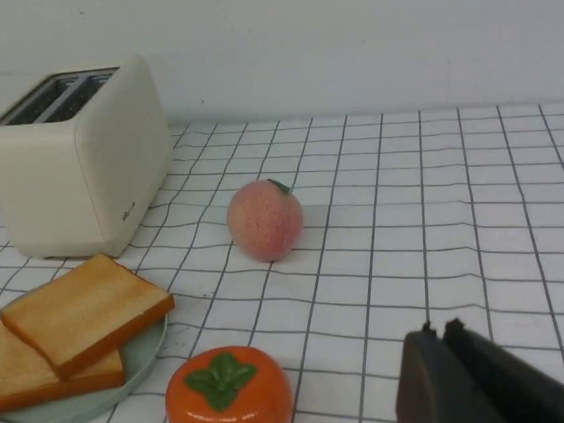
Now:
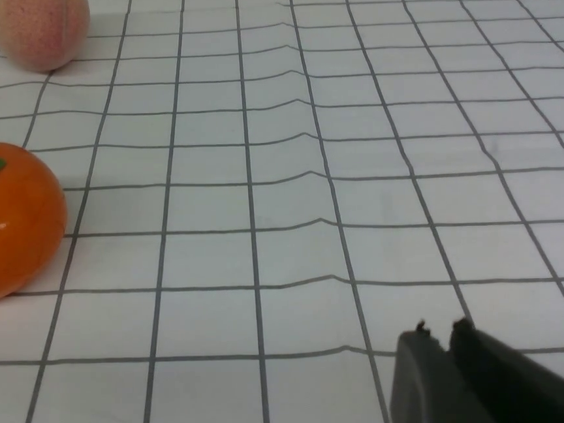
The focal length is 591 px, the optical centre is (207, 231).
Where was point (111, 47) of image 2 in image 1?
[317, 238]
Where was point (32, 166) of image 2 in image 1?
[273, 370]
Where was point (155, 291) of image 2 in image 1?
out of view
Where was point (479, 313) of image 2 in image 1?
out of view
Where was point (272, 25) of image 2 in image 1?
[453, 222]
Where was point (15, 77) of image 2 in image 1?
[246, 264]
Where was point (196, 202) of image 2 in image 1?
[385, 393]
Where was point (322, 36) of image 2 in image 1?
[498, 236]
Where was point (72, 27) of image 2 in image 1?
[291, 234]
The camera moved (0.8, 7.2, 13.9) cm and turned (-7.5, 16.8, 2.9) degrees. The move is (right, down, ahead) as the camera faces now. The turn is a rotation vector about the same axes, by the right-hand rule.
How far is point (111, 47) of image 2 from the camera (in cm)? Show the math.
Same point in image 1: (317, 238)
Lens distortion: small
Without the rotation = (317, 238) rotated by (7.5, -16.8, -2.9) degrees = (140, 159)
Parallax in y = 159 - 47 = 112 px
Pixels from centre = 159 - 231 = -72 px
Depth = (focal length * move down - pixels from centre * move ahead) / parallax = (591 * 7.2 - (-72) * 13.9) / 112 = (4255.2 - (-1000.8)) / 112 = 5256 / 112 = 46.9 cm
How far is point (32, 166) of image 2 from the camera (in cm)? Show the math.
Same point in image 1: (273, 370)
Lens distortion: small
Without the rotation = (273, 370) rotated by (7.5, -16.8, -2.9) degrees = (103, 292)
Parallax in y = 292 - 166 = 126 px
Pixels from centre = 292 - 231 = 61 px
Depth = (focal length * move down - pixels from centre * move ahead) / parallax = (591 * 7.2 - 61 * 13.9) / 126 = (4255.2 - 847.9) / 126 = 3407.3 / 126 = 27.0 cm
